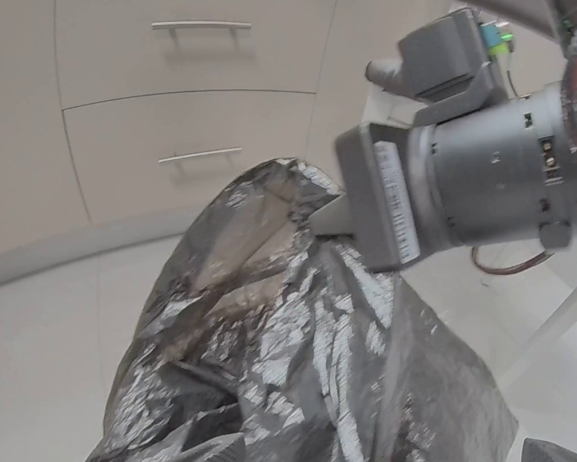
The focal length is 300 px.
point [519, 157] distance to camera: 7.5 cm
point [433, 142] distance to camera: 9.8 cm
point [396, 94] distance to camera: 27.4 cm
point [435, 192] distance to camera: 9.8 cm
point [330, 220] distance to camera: 16.3 cm
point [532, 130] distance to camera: 7.1 cm
